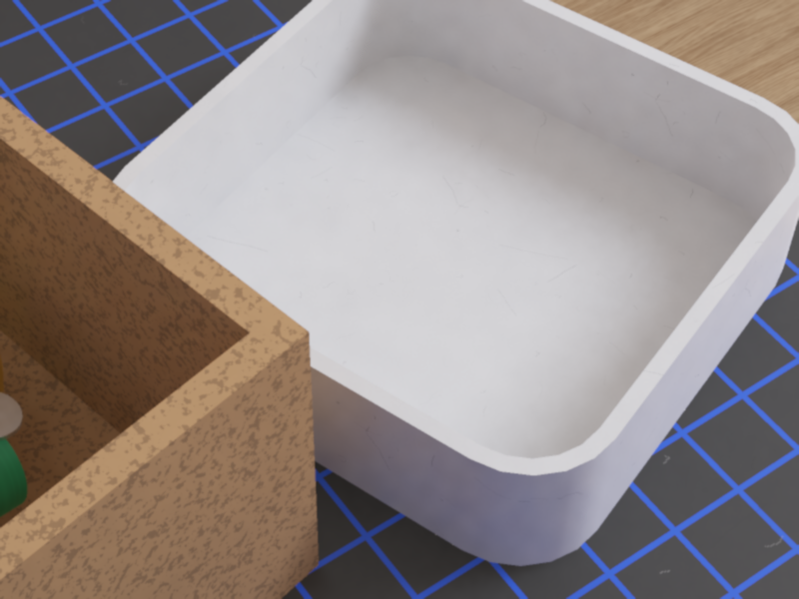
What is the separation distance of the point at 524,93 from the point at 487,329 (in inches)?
4.67

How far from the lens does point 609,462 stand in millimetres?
510

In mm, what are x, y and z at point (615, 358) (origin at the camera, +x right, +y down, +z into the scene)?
(76, 21, 582)

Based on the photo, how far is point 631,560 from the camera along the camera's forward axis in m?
0.53

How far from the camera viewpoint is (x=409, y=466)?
0.52 m

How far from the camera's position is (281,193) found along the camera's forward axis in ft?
2.07

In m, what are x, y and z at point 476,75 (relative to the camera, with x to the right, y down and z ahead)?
(0.031, -0.090, 0.671)

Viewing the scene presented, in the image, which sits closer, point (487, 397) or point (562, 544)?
point (562, 544)

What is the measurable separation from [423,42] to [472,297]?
12.8cm

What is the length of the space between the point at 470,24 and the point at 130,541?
0.981ft

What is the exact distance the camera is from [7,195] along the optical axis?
50.5 cm

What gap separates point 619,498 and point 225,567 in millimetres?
142

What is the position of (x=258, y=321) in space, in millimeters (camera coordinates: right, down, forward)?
(-37, 6, 440)

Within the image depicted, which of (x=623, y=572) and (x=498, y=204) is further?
(x=498, y=204)

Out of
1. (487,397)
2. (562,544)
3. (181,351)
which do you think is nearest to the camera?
(181,351)

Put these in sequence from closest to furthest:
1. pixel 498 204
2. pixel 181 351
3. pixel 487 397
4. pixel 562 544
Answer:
pixel 181 351 → pixel 562 544 → pixel 487 397 → pixel 498 204

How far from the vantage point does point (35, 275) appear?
1.732ft

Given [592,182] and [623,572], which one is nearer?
[623,572]

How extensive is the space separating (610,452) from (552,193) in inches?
6.08

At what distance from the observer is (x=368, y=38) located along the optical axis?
0.66 meters

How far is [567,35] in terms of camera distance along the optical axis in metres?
0.63

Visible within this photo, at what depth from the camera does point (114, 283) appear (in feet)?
1.59

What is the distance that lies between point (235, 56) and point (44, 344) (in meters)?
0.17
